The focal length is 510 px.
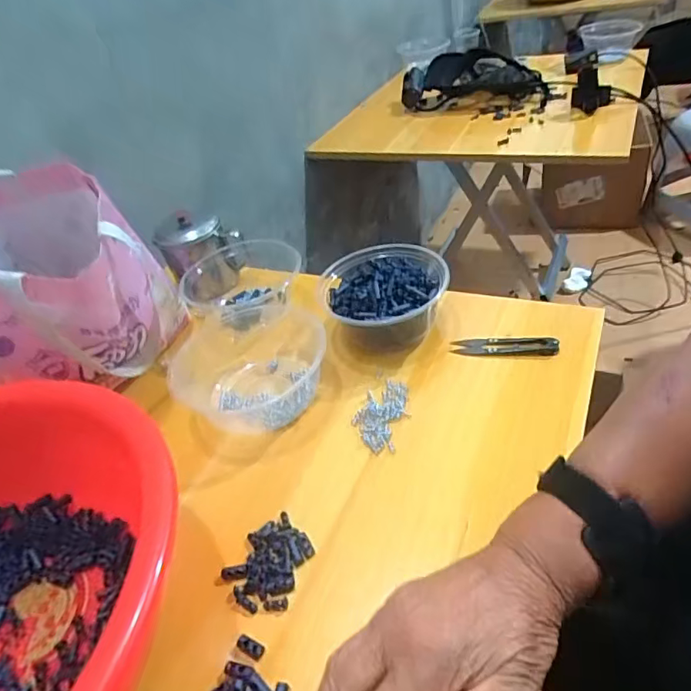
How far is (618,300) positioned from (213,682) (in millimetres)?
1175

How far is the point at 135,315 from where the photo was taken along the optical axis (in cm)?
51.2

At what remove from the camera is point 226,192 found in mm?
1060

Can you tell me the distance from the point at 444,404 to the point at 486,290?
0.95m

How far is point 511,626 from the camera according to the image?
0.761ft

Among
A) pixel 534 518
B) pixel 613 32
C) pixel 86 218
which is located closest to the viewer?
pixel 534 518

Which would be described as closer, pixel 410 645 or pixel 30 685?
pixel 410 645

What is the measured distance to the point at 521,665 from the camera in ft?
0.73

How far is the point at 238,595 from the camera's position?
363 millimetres

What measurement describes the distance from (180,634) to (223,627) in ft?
0.10

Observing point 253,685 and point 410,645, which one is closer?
point 410,645

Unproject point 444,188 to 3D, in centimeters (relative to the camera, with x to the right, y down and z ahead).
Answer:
(29.8, -46.6, 148.3)

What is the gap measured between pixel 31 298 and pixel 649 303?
1.21m

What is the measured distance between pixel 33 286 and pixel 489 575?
1.285 ft

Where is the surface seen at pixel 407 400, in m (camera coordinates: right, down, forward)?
(0.059, 0.051, 0.459)

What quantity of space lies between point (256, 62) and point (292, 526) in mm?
938

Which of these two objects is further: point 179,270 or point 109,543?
point 179,270

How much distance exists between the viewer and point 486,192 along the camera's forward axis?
44.62 inches

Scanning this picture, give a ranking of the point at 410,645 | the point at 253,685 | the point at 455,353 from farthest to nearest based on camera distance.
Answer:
the point at 455,353 → the point at 253,685 → the point at 410,645

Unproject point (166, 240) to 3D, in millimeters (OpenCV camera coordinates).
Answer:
(-202, -120, 606)

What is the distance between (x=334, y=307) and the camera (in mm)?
516

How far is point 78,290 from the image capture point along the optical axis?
43.5 cm

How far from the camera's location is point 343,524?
38.8 cm
